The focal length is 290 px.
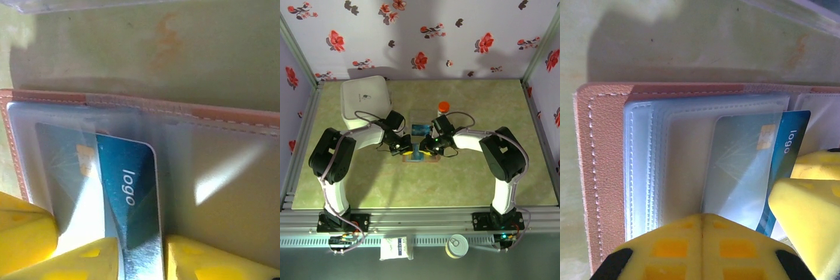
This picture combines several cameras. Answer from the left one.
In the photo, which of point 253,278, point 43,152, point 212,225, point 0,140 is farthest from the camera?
point 0,140

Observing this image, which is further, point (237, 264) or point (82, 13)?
point (82, 13)

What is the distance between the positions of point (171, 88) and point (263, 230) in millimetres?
44

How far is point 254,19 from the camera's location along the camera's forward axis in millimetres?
61

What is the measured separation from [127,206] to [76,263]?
0.071 feet

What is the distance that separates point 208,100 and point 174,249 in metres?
0.041

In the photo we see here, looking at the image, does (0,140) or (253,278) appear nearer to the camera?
(253,278)

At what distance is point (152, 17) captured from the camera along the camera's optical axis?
3.01 inches

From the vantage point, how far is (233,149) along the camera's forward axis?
7.4 cm

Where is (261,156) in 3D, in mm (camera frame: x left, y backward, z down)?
(-29, -70, 4)

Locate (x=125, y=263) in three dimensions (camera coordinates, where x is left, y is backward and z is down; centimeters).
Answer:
(0.5, -9.6, 4.1)

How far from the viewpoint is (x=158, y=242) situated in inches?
3.35

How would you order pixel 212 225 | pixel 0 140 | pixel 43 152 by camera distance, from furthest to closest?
pixel 0 140
pixel 43 152
pixel 212 225

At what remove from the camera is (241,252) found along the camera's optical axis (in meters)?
0.082

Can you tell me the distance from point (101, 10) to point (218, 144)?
5.2cm

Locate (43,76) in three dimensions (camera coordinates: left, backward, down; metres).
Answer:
(0.039, -0.116, -0.026)

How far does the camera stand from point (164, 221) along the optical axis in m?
0.098

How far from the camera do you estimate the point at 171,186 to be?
0.300 feet

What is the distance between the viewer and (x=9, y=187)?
17.6cm

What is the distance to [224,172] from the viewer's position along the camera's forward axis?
0.078m

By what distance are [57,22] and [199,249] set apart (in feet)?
0.283

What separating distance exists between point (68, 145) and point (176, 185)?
0.037 metres

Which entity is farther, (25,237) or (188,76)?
(25,237)
